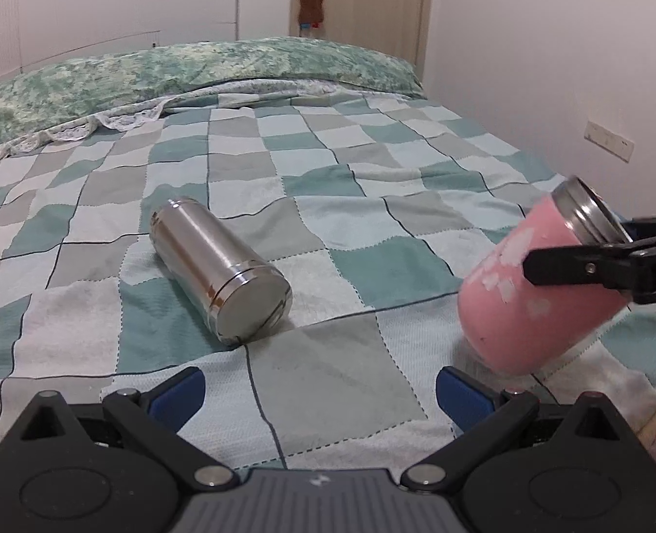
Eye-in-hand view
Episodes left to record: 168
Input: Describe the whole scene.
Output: A bed is covered with a green, grey and white checked spread, with a green patterned pillow or cushion at the far end. A silver cylinder lies on it, and a black gripper holds a tilted pink container with a metal rim on the right. Another gripper's dark fingers with blue pads are at the bottom, and a pale wall with a socket or switch plate is behind.
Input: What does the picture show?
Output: A shiny metal container lies on a checked bedspread while a gripper holds a pink container at the right.
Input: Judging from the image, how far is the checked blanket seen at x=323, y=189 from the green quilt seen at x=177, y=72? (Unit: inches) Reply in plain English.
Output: The segment joining the checked blanket seen at x=323, y=189 and the green quilt seen at x=177, y=72 has a length of 25.0 inches.
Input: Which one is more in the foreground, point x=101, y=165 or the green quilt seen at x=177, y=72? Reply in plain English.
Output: Of point x=101, y=165 and the green quilt seen at x=177, y=72, the camera is closer to point x=101, y=165.
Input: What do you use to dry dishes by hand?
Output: A tea towel
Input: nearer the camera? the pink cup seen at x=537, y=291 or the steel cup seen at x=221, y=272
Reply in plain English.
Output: In the comparison between the pink cup seen at x=537, y=291 and the steel cup seen at x=221, y=272, the closer to the camera is the pink cup.
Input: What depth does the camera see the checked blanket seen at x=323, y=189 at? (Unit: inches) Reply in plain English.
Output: The z-distance from the camera to the checked blanket seen at x=323, y=189 is 17.7 inches.
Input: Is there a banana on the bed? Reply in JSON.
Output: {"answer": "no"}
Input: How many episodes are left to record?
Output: There are 168 episodes left to record.
